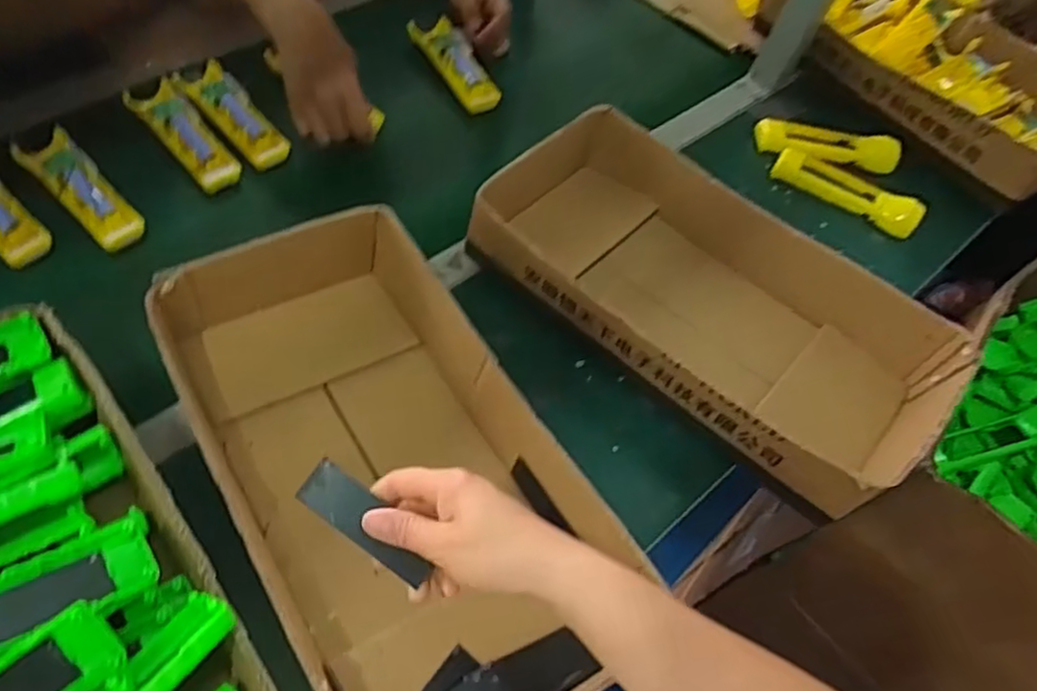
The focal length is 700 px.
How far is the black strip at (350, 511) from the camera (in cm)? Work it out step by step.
Opposite edges: (308, 476), (434, 571)
True size ≈ 9.5 cm
Size in the image = √((434 - 308)² + (571 - 476)²) = 158 px
Distance = focal length · true size / size in the image = 700 · 9.5 / 158 = 42.1 cm
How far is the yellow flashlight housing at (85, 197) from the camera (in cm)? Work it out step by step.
Opposite edges: (13, 142), (120, 251)
True size ≈ 15.1 cm
Size in the image = √((120 - 13)² + (251 - 142)²) = 153 px
Distance = focal length · true size / size in the image = 700 · 15.1 / 153 = 69.1 cm
